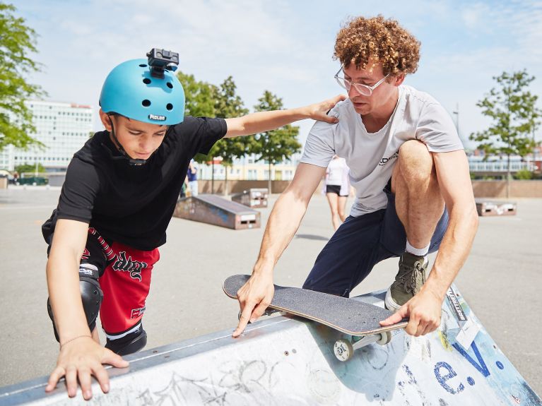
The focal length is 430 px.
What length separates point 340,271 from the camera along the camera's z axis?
2859mm

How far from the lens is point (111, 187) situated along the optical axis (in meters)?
2.00

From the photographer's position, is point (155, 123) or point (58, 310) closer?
point (58, 310)

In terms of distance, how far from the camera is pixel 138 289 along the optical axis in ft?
8.39

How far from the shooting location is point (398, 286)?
2.46 meters

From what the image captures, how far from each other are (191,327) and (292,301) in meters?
1.61

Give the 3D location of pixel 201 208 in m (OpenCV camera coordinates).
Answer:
(-1.67, 0.14, 10.27)

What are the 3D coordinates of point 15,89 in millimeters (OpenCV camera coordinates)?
(-9618, -4289, 16219)

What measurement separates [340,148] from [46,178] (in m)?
63.2

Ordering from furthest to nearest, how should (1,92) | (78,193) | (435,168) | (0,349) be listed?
(1,92)
(0,349)
(435,168)
(78,193)

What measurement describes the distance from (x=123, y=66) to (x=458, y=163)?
1683mm

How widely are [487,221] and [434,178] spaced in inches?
419

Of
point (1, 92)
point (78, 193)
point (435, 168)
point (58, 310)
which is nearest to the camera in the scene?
point (58, 310)

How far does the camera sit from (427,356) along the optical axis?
80.0 inches

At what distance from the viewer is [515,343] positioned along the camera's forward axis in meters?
2.99

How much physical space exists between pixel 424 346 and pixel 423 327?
19.4 inches

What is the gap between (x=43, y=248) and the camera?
6648 mm

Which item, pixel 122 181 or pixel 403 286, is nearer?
pixel 122 181

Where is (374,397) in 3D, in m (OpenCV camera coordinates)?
(0.40, 0.76, 1.68)

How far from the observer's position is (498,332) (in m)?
3.22

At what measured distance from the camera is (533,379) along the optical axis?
242 cm

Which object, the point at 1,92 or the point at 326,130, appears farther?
the point at 1,92

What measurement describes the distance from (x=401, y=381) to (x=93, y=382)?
1235 mm
